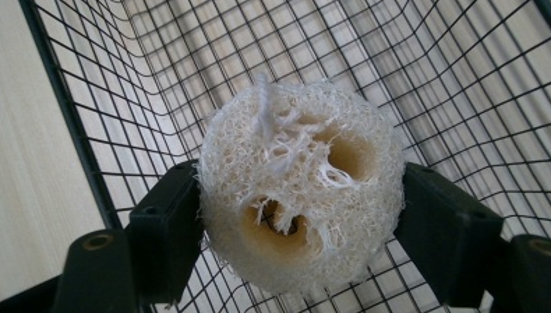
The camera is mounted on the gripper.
### Report the depth value at the surface at [184, 193].
~75 mm

### Report the depth value at the surface at [124, 35].
~184 mm

### Report the depth value at the surface at [25, 200].
~182 mm

### Report the depth value at the surface at [536, 3].
~95 mm

### Report the depth value at the surface at [116, 64].
~183 mm

### Report the depth value at the surface at [34, 73].
~188 mm

### More than 48 mm between the camera and the surface at [165, 227]? Yes or no?
Yes

